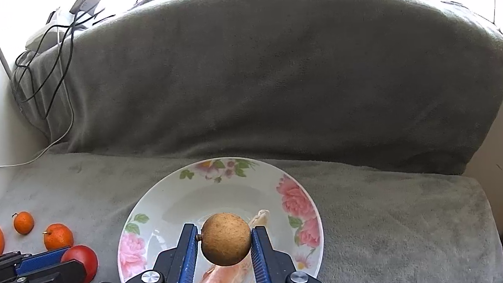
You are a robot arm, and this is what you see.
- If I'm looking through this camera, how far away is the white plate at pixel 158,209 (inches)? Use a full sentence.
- The white plate at pixel 158,209 is at a depth of 9.2 in.
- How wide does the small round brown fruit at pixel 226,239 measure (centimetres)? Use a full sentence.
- A grasp on the small round brown fruit at pixel 226,239 requires a jaw opening of about 2.5 cm.
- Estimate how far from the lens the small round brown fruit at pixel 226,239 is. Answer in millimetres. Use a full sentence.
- In this image, the depth of the small round brown fruit at pixel 226,239 is roughly 107 mm.
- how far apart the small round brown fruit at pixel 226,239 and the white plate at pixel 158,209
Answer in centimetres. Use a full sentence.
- As the crow flies, the small round brown fruit at pixel 226,239 to the white plate at pixel 158,209 is 14.3 cm.
